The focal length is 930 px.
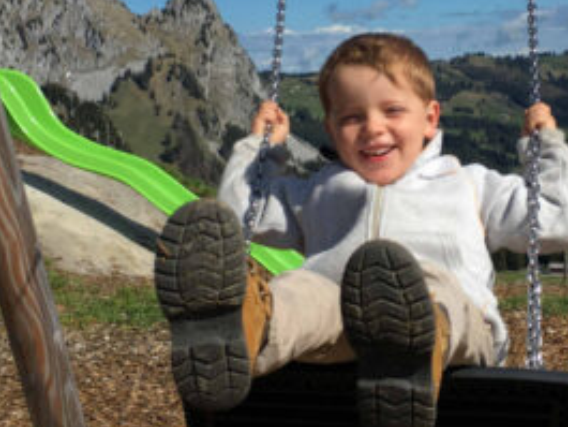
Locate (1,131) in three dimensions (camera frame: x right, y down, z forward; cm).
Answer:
(-110, -32, 369)

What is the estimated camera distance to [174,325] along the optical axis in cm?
295

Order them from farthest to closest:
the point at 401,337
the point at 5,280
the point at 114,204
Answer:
the point at 114,204 → the point at 5,280 → the point at 401,337

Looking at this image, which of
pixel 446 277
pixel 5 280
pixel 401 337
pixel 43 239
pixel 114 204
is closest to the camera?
pixel 401 337

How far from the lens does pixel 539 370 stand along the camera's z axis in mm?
3144

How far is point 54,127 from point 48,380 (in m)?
17.0

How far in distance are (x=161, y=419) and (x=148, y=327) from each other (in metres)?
3.18

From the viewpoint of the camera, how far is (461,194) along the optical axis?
12.0 feet

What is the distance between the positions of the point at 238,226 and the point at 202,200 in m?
0.21

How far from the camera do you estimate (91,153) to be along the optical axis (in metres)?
19.1

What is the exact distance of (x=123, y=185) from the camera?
17740 millimetres

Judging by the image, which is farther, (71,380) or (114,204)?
(114,204)

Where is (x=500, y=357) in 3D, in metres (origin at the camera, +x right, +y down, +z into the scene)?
(0.83, 0.55, 3.57)

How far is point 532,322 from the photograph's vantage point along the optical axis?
337cm

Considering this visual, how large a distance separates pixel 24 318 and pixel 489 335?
2.01 m

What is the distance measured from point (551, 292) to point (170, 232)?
9.87 m

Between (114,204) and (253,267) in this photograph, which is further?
(114,204)

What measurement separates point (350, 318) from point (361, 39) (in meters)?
1.33

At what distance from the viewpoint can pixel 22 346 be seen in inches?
168

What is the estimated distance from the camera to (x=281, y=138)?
3996 millimetres

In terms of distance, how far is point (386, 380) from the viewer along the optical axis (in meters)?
2.87

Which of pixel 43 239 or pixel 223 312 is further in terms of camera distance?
pixel 43 239

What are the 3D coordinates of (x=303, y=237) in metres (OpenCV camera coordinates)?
(0.08, 0.10, 3.95)
